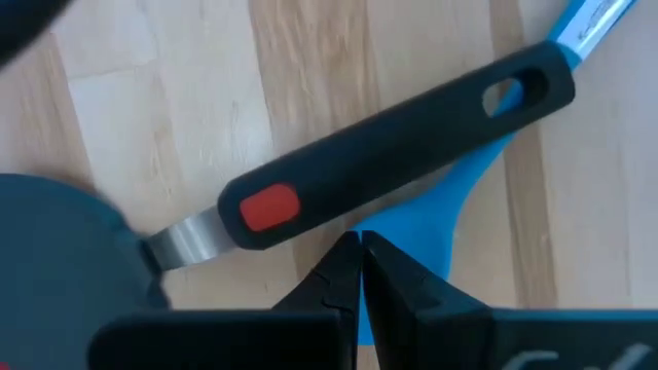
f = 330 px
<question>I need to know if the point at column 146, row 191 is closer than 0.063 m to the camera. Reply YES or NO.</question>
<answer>NO</answer>
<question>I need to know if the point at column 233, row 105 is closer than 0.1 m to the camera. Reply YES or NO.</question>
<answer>NO</answer>
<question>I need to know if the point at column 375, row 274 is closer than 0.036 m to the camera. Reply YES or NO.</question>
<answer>NO</answer>
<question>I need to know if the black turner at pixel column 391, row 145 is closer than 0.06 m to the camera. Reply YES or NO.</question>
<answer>NO</answer>
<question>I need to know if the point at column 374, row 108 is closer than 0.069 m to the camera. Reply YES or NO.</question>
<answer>NO</answer>
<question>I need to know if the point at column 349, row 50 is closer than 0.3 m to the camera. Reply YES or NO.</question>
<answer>YES</answer>
